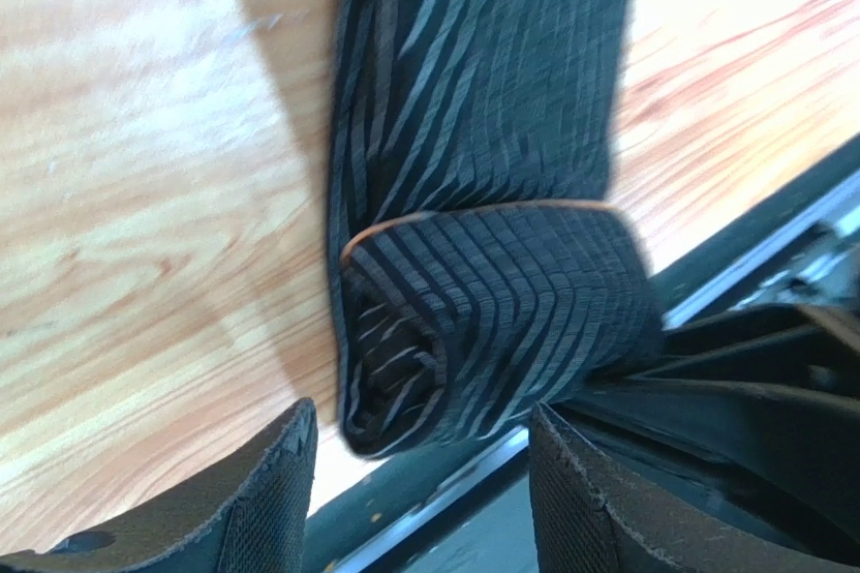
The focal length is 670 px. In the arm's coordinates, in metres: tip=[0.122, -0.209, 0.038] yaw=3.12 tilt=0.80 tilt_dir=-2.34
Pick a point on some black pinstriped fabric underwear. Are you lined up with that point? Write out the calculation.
Black pinstriped fabric underwear: at (486, 269)
Going straight down, the gripper lands at: (391, 396)
Gap right in the image ~ 0.020 m
Gap up in the image ~ 0.029 m
Image right, in the arm's axes = (cos(yaw), sin(yaw)) = (cos(3.12), sin(3.12)) = (-1.000, 0.022)
Image up, in the arm's axes = (-sin(yaw), cos(yaw)) = (-0.022, -1.000)
Move = gap right * image right + gap up * image up = 0.020 * (-1.000, 0.022) + 0.029 * (-0.022, -1.000) = (-0.021, -0.029) m
New position = tip + move = (0.122, -0.209) + (-0.021, -0.029) = (0.101, -0.238) m
Distance to move = sqrt((-0.021)**2 + (-0.029)**2) = 0.036 m
Lined up (within 0.02 m)? 0.036 >= 0.02, so no
